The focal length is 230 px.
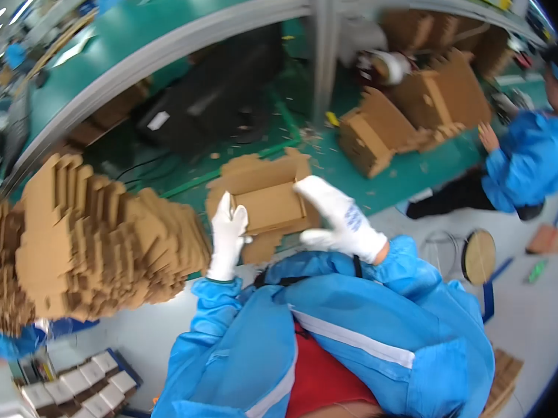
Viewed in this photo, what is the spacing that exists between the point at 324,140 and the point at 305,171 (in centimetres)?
14.8

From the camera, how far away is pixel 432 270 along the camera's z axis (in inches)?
13.68

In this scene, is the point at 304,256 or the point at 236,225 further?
the point at 304,256

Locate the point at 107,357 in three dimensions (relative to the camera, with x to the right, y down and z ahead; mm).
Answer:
(-1301, 1224, 1135)

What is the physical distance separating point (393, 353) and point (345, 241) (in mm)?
209

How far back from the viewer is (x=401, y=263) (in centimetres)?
33.9

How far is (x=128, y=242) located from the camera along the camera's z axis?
1.171 ft

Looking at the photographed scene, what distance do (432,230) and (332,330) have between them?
151.7cm

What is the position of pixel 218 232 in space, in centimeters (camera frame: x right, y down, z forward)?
(-10.9, 4.4, 40.4)

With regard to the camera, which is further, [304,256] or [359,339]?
[304,256]

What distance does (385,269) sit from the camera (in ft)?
1.138

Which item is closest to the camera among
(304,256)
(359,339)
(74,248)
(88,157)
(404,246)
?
(359,339)

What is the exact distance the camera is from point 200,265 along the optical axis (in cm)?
52.8

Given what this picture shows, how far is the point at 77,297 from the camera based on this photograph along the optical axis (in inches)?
9.45

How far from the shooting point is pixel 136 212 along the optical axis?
41.9cm

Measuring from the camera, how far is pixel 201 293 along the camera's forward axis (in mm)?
356

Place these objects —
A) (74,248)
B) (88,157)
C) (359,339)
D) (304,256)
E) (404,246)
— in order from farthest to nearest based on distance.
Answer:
(88,157)
(304,256)
(404,246)
(74,248)
(359,339)

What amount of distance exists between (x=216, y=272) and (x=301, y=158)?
39.6 centimetres

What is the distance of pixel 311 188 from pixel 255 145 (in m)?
0.392

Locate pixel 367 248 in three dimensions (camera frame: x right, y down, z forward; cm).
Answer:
(14.6, 6.5, 35.2)

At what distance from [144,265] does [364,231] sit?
1.440 ft

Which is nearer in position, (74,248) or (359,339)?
(359,339)

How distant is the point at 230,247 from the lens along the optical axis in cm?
39.3
